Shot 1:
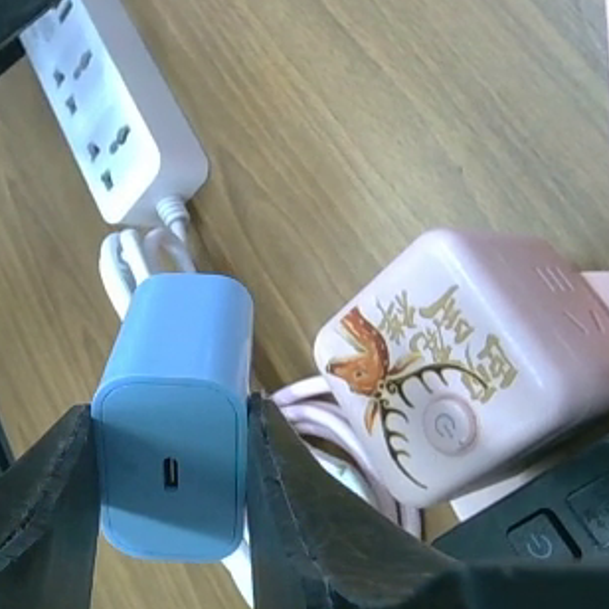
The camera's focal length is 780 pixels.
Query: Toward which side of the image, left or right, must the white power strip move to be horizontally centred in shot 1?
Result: Right.
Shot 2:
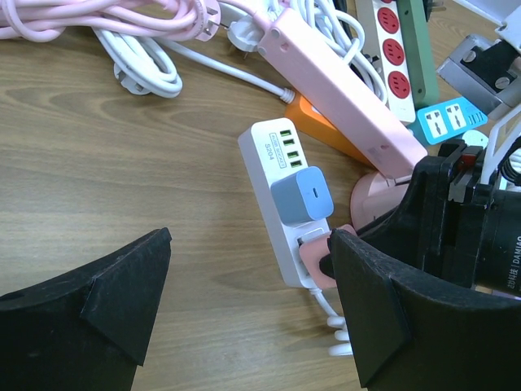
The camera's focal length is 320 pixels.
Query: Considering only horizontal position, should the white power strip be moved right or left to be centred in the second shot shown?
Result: Left.
